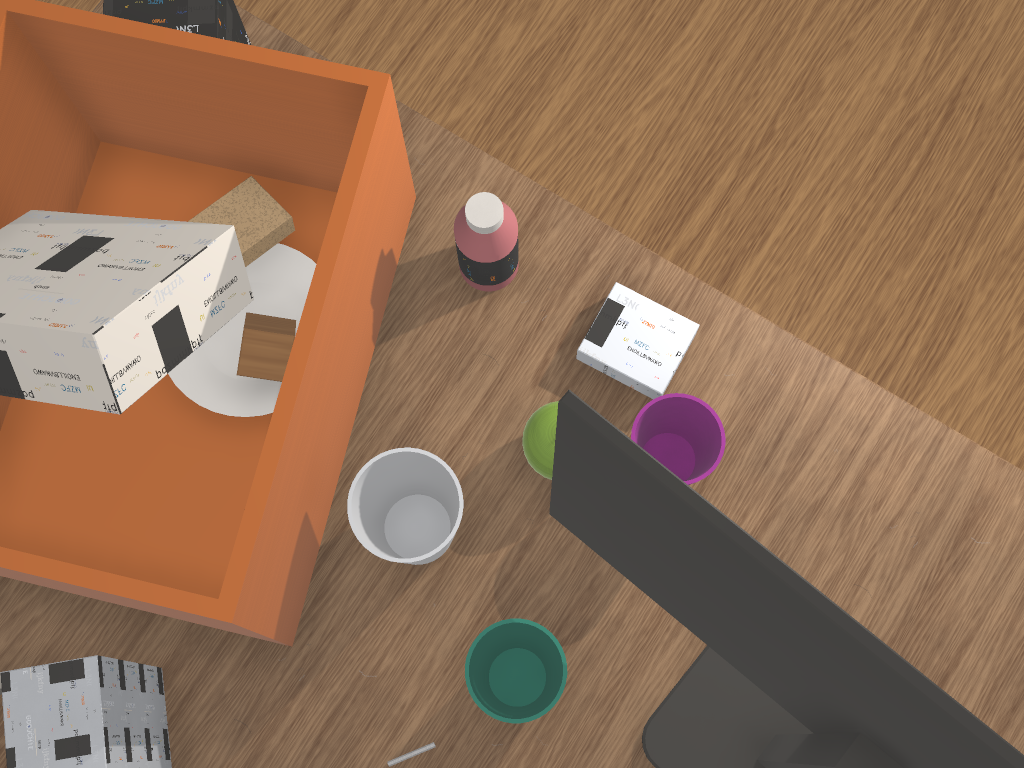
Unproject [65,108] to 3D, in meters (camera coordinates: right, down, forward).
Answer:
(-0.370, -0.229, 1.083)

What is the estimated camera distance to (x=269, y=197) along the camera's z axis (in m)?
1.111

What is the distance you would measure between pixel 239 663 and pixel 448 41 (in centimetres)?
145.4

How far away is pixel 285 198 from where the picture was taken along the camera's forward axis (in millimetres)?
1148

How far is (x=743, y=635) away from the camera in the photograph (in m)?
0.777

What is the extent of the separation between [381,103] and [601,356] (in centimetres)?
28.6

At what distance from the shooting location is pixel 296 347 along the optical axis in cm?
88.4

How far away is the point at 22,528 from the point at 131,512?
0.295 ft

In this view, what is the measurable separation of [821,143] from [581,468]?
5.288 ft

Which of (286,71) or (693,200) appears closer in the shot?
(286,71)

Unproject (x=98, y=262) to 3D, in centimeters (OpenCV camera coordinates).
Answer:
(-28.7, -8.4, 90.6)

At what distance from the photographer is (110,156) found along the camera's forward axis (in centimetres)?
116.1

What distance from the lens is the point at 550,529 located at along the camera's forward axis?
42.15 inches

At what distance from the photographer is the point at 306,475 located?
959 millimetres

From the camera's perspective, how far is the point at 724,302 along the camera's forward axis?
1.120m

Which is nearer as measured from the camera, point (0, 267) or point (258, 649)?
point (0, 267)

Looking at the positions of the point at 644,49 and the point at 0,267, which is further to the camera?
the point at 644,49
